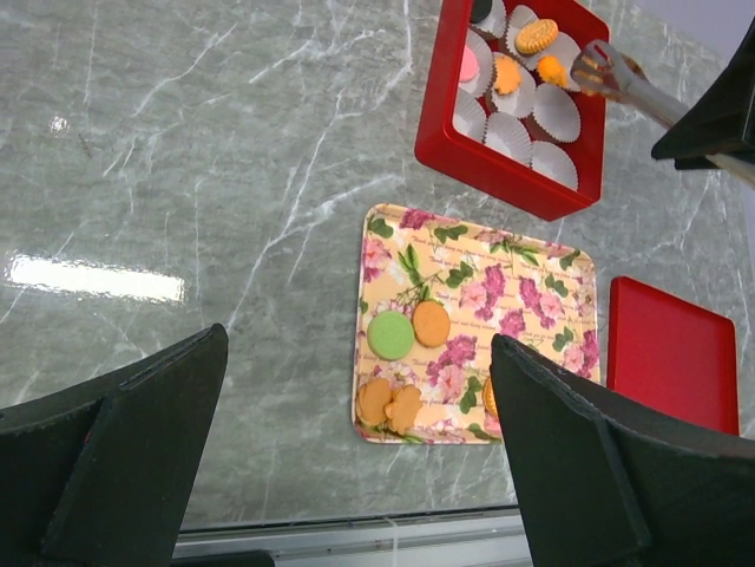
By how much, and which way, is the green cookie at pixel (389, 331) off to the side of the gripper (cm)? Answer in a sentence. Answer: The off-center distance of the green cookie at pixel (389, 331) from the gripper centerline is 1.7 cm to the right.
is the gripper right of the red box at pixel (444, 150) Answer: no
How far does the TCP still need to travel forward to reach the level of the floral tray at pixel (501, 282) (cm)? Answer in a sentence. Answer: The axial distance from the jaws to the floral tray at pixel (501, 282) is 23.4 cm.
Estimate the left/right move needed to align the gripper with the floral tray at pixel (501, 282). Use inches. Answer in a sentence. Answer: The left/right displacement of the floral tray at pixel (501, 282) relative to the tool tip is 5.4 in to the right.
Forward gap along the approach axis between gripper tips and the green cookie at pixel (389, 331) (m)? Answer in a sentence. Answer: The gripper's remaining advance to be level with the green cookie at pixel (389, 331) is 0.152 m.
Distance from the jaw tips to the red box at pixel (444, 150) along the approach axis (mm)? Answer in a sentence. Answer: Counting only the direction the gripper points, the red box at pixel (444, 150) is ahead of the jaw tips by 301 mm.
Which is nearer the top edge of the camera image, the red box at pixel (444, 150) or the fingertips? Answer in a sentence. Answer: The red box at pixel (444, 150) is nearer the top of the camera image than the fingertips.
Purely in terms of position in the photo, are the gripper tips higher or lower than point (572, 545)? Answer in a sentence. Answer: The gripper tips are higher in the photo.
